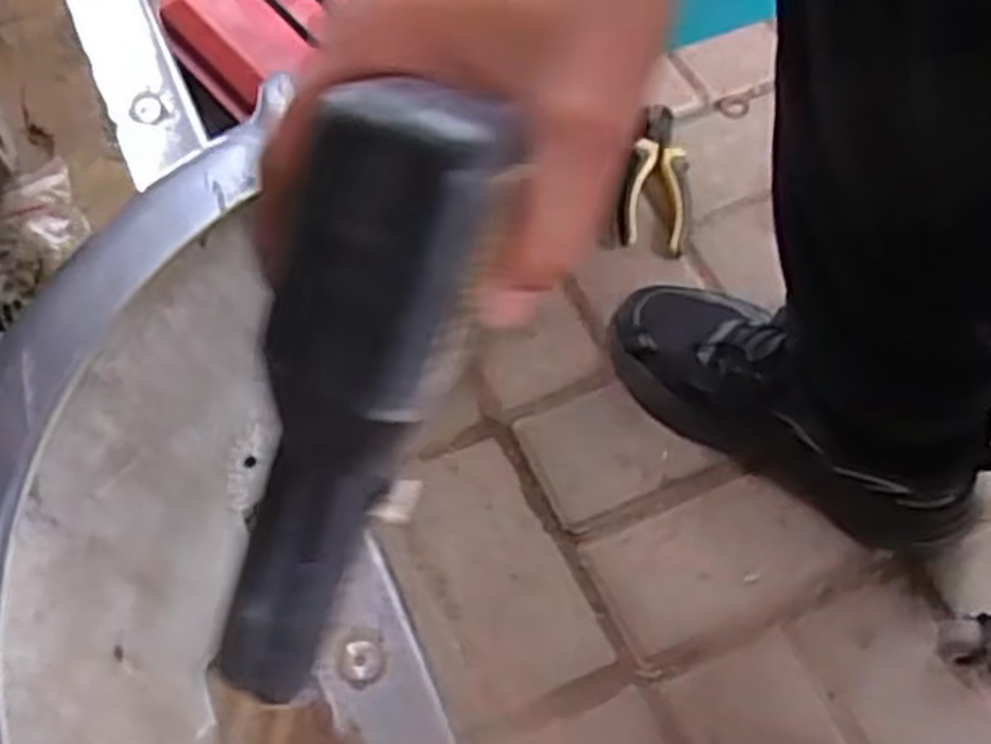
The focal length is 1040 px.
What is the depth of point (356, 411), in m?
0.228
